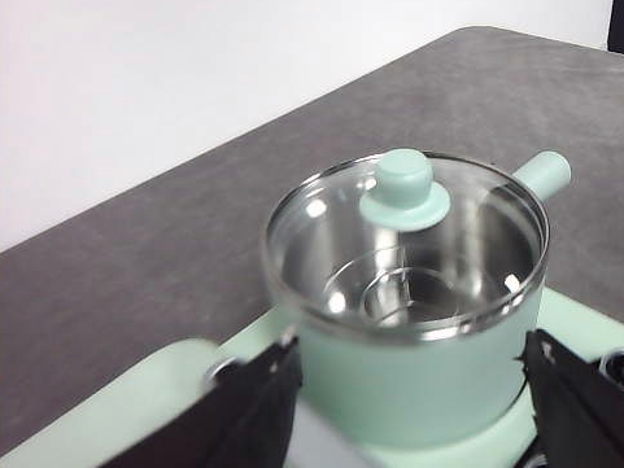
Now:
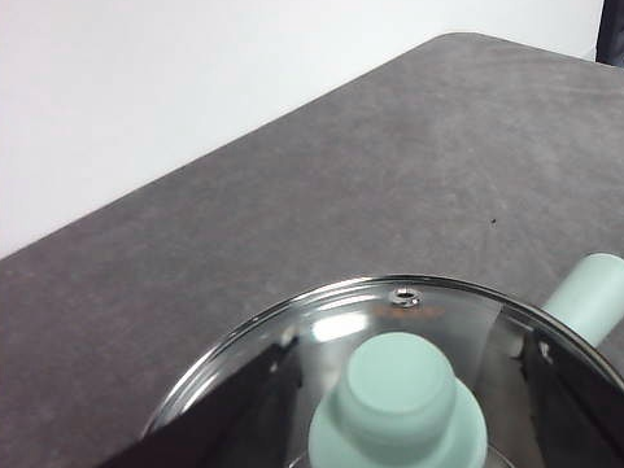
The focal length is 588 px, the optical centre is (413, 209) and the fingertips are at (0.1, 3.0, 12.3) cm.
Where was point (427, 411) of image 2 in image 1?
[417, 174]
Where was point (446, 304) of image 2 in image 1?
[440, 169]
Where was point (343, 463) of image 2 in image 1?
[375, 209]
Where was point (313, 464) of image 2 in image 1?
[360, 213]
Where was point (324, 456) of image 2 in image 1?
[366, 208]
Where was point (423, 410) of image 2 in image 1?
[415, 173]
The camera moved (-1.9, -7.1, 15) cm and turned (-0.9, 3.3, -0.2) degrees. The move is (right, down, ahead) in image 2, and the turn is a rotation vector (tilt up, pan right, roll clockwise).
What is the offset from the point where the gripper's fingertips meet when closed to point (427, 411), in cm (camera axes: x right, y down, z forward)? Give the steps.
Same point in image 1: (417, 174)
Lens distortion: small
With the camera's turn undone = (417, 174) rotated by (0.9, -3.3, 0.2) degrees = (383, 165)
Parallax in y = 165 - 411 = -246 px
Pixels from centre = 165 - 209 = -44 px
Depth = (focal length * move down - pixels from centre * move ahead) / parallax = (588 * (-7.1) - (-44) * 15) / (-246) = (-4174.8 - (-660)) / (-246) = -3514.8 / (-246) = 14.3 cm
Right of the camera = (x - centre x) * depth / focal length = (427 - 413) * 14.3 / 588 = 0.3 cm
Down from the camera = (y - centre y) * depth / focal length = (411 - 209) * 14.3 / 588 = 4.9 cm
From the fingertips = (right, down, depth) - fingertips = (0.3, 4.9, 14.3) - (0.1, 3.0, 12.3) = (0.2, 1.9, 2.0) cm
Would the fingertips close on that exact spot? no
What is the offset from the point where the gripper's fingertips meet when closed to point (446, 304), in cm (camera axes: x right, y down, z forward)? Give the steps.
Same point in image 1: (440, 169)
Lens distortion: small
With the camera's turn undone = (440, 169) rotated by (0.9, -3.3, 0.2) degrees = (406, 160)
Parallax in y = 160 - 304 = -144 px
Pixels from centre = 160 - 209 = -49 px
Depth = (focal length * move down - pixels from centre * move ahead) / parallax = (588 * (-7.1) - (-49) * 15) / (-144) = (-4174.8 - (-735)) / (-144) = -3439.8 / (-144) = 23.9 cm
Right of the camera = (x - centre x) * depth / focal length = (446 - 413) * 23.9 / 588 = 1.3 cm
Down from the camera = (y - centre y) * depth / focal length = (304 - 209) * 23.9 / 588 = 3.9 cm
From the fingertips = (right, down, depth) - fingertips = (1.3, 3.9, 23.9) - (0.1, 3.0, 12.3) = (1.2, 0.9, 11.6) cm
Would the fingertips close on that exact spot? no
